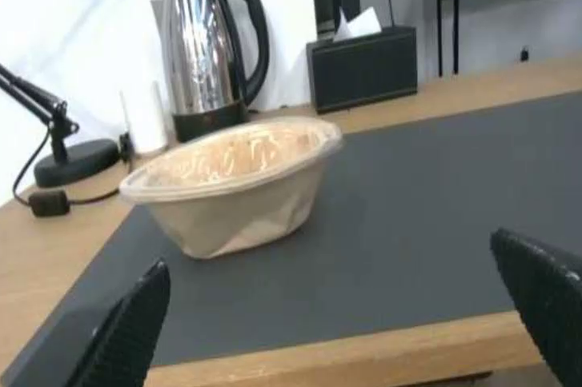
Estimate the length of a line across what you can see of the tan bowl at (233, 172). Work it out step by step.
Actual size ~ 12.3 cm
Edges: (221, 130), (255, 246)
Apparent size = sqrt((255 - 221)**2 + (246 - 130)**2) = 121 px
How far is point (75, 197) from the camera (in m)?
0.614
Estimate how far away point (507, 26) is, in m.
2.648
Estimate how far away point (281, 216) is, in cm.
34.9
